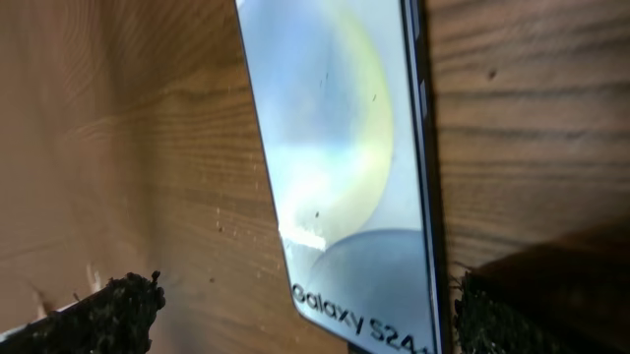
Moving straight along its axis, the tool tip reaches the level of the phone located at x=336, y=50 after 3.5 cm.
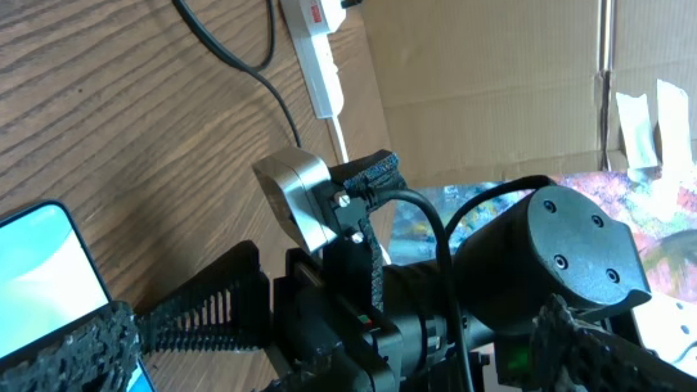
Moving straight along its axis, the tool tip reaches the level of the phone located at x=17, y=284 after 5.7 cm.
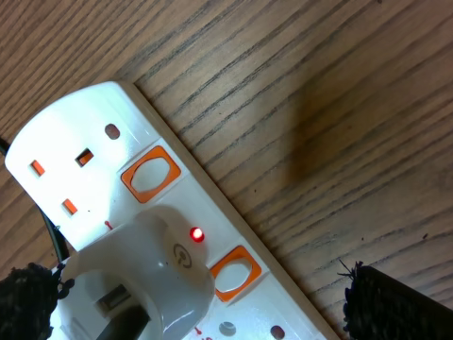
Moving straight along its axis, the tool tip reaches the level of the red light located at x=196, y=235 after 3.2 cm.
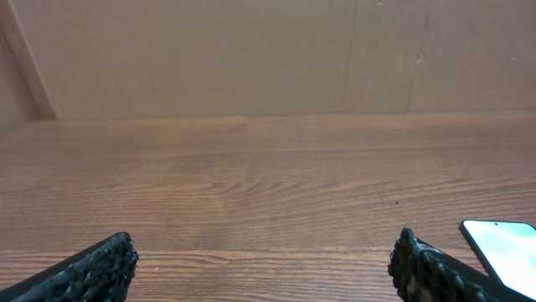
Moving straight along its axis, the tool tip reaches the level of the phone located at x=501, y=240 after 15.1 cm.
